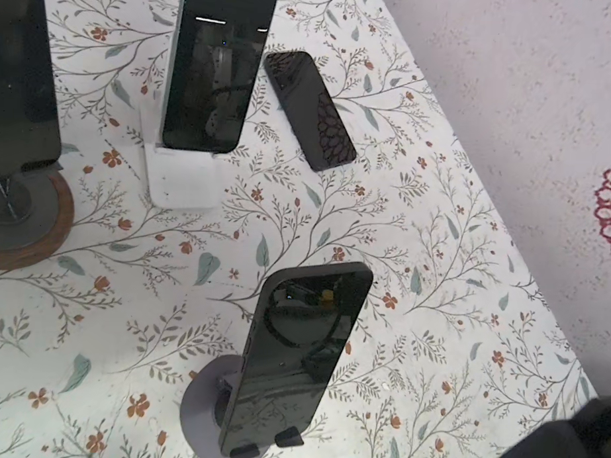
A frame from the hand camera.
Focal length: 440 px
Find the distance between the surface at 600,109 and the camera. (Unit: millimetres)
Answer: 590 mm
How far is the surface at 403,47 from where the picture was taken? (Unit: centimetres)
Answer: 69.6 cm
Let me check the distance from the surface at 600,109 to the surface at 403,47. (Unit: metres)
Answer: 0.278 m
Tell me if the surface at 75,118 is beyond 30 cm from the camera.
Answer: Yep
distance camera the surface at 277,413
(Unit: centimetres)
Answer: 29.2 cm
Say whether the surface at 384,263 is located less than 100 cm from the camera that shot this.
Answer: Yep
